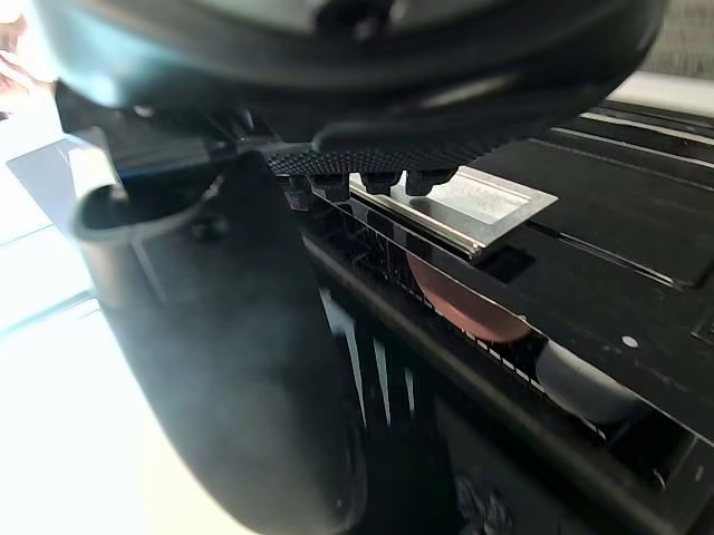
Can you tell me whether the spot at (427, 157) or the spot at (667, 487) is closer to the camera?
spot at (427, 157)
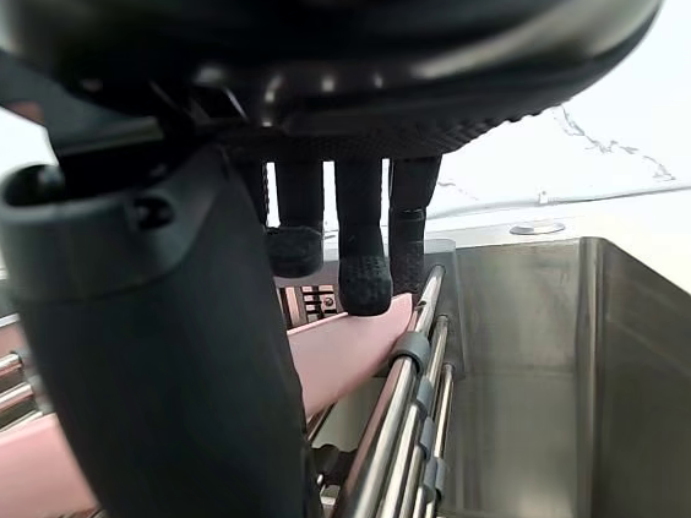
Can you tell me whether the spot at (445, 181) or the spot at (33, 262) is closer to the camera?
spot at (33, 262)
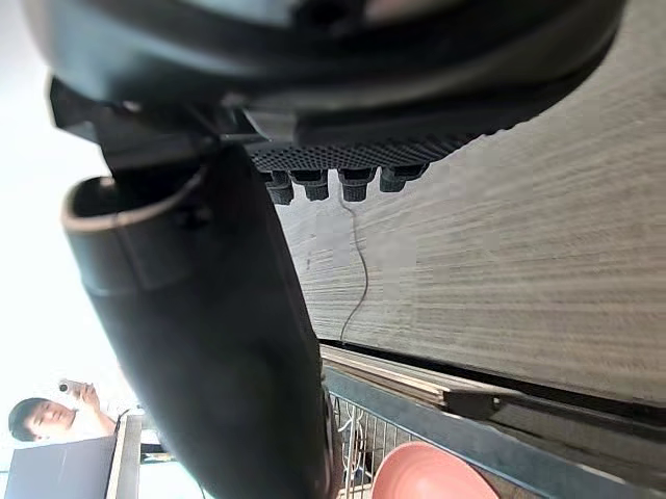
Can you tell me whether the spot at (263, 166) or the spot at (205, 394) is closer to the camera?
spot at (205, 394)
